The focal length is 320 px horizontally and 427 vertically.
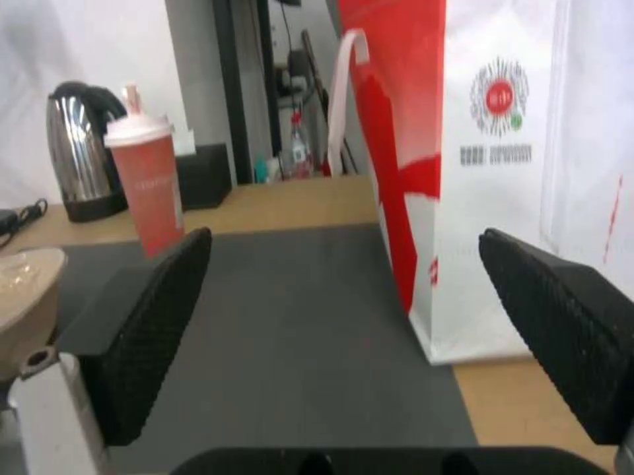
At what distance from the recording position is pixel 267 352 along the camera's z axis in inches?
14.57

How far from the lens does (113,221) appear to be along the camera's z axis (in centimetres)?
75.6

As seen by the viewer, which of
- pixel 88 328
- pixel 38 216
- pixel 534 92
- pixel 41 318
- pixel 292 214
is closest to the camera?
pixel 88 328

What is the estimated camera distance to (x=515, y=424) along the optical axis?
0.900 feet

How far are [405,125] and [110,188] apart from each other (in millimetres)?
763

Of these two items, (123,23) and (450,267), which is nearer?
(450,267)

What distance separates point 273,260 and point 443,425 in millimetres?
337

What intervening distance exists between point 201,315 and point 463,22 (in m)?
0.390

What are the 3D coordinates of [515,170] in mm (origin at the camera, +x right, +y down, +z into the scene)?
(168, -42, 272)

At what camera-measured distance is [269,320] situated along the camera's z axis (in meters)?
0.418

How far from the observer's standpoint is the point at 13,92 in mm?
838

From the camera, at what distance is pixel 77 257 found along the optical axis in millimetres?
613

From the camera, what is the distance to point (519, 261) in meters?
0.101

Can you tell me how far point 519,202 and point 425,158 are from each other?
8.5 centimetres

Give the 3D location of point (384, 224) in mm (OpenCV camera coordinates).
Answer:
(79, -11, 387)

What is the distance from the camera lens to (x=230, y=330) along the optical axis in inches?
15.96

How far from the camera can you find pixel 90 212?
76.5 cm

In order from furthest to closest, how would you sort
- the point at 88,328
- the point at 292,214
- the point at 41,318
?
1. the point at 292,214
2. the point at 41,318
3. the point at 88,328

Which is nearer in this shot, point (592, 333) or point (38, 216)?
point (592, 333)

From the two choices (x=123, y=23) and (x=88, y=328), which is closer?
(x=88, y=328)

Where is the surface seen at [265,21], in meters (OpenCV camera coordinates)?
(-0.222, -0.669, 1.323)

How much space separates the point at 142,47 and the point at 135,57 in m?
0.029

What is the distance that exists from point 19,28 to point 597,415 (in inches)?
45.58
